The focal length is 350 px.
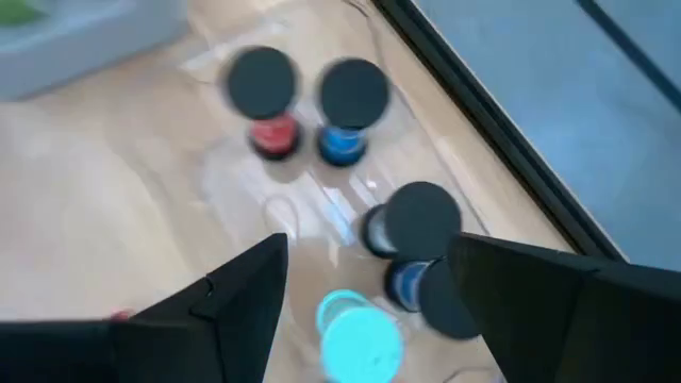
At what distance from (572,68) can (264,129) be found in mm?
1495

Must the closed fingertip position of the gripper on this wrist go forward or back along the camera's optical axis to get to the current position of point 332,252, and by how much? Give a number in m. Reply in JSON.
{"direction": "forward", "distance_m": 0.184}

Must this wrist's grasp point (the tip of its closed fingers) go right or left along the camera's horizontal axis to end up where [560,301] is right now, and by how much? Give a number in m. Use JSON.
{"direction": "right", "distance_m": 0.029}

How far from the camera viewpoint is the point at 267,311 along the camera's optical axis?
0.280 feet

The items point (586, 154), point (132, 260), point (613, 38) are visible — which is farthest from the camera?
point (613, 38)

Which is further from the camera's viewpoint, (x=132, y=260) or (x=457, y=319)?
(x=132, y=260)

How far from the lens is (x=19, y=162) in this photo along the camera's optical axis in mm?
286

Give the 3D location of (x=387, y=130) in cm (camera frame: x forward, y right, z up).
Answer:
(31.7, 4.4, 5.5)

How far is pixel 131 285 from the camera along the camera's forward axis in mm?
276

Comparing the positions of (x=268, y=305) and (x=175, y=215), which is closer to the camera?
(x=268, y=305)

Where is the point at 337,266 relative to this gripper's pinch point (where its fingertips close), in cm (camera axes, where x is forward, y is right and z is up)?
(18.2, -1.2, -4.6)

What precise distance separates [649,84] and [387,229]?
1.704 metres

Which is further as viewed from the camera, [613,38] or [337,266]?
[613,38]

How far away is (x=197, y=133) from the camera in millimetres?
303

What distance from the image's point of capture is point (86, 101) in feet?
0.983

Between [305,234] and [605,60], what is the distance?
1601mm

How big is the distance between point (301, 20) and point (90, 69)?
0.192m

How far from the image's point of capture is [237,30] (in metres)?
0.323

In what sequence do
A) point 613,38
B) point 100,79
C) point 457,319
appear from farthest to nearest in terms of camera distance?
point 613,38 > point 100,79 > point 457,319

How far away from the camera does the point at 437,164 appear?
31.5cm

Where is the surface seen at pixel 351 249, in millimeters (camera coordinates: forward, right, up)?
(295, 10, -50)

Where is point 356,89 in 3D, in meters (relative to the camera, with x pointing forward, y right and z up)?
(0.210, 0.011, 0.061)

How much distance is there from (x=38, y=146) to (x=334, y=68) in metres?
0.266

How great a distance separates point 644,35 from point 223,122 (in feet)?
5.893

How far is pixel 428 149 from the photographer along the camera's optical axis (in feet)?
1.039

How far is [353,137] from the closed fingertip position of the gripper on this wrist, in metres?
0.159

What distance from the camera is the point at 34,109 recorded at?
0.967 ft
